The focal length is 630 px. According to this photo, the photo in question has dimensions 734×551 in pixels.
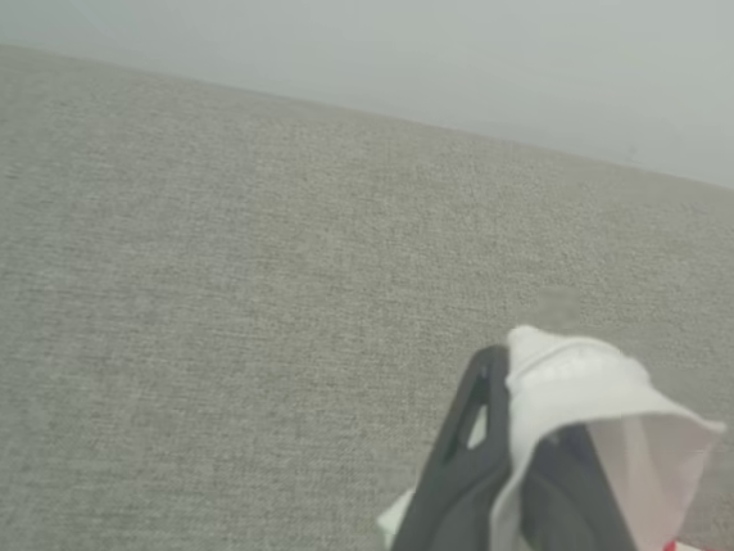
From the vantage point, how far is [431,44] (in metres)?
0.530

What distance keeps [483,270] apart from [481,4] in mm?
327

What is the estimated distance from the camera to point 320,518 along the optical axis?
0.170 metres

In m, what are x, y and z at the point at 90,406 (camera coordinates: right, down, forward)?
(-0.073, 0.036, 0.193)

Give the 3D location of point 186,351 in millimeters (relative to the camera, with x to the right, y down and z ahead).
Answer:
(-53, 23, 212)

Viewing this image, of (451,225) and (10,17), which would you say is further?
(10,17)

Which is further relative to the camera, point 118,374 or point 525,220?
point 525,220

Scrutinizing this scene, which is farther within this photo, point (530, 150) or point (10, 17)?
point (10, 17)

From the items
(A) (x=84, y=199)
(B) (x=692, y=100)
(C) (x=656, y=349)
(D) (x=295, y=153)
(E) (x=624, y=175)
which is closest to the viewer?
(C) (x=656, y=349)

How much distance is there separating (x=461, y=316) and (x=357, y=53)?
36.2 cm

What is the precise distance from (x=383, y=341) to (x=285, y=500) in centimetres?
6.7

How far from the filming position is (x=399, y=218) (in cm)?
28.8

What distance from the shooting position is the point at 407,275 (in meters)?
0.254

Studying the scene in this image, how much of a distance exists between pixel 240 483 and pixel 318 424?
1.09 inches

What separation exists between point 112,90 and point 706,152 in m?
0.491

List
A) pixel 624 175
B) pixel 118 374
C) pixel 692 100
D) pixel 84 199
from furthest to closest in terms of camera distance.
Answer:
1. pixel 692 100
2. pixel 624 175
3. pixel 84 199
4. pixel 118 374

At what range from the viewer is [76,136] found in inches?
12.18

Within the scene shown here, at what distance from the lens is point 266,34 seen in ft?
1.765

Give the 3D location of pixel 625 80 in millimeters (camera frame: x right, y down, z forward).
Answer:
(223, -175, 530)

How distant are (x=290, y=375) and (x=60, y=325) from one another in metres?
0.068

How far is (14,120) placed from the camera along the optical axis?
31.5 centimetres

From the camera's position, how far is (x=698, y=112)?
540 mm

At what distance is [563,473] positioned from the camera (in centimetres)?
7.4
